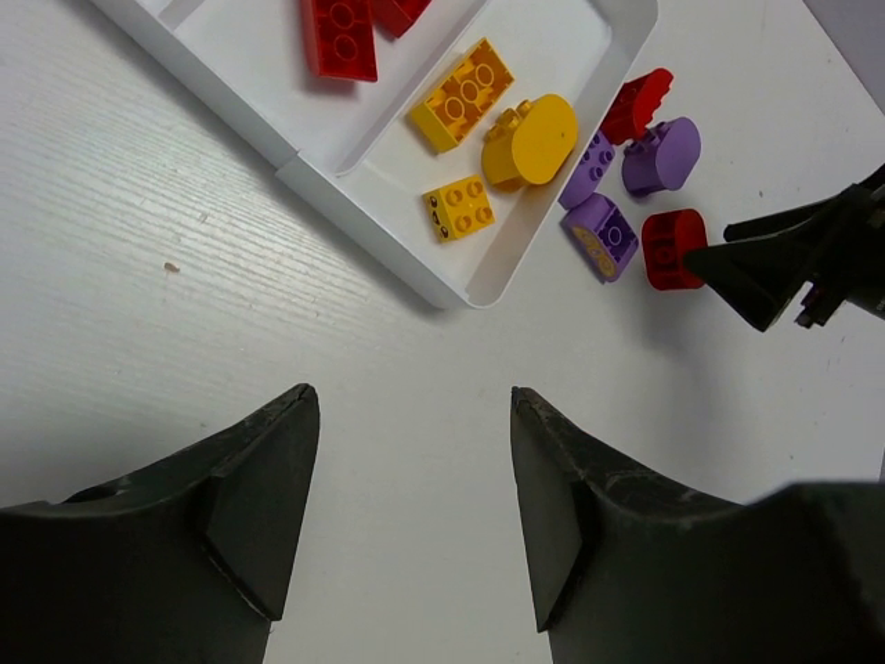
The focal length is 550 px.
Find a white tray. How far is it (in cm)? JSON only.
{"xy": [339, 139], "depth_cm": 30.0}
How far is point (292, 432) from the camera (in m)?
0.122
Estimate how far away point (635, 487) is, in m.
0.078
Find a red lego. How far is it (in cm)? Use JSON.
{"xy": [339, 38], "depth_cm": 27.5}
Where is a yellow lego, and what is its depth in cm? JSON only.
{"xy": [447, 116], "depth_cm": 31.2}
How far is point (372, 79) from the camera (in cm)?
28.3
